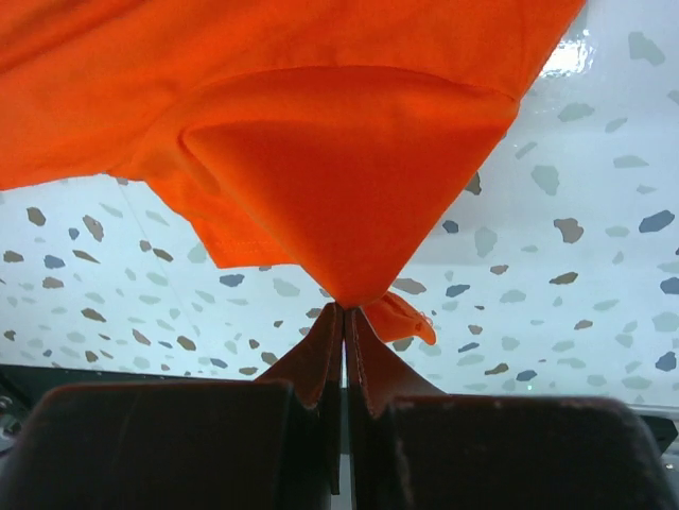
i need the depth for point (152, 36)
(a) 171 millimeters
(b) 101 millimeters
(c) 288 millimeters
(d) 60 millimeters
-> a
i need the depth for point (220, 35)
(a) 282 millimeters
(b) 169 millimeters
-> b
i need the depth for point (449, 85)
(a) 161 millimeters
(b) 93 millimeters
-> a
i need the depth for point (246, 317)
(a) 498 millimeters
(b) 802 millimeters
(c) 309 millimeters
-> c
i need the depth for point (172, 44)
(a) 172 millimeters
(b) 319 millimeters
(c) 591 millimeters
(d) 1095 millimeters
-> a
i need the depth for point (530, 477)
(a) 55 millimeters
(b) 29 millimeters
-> b
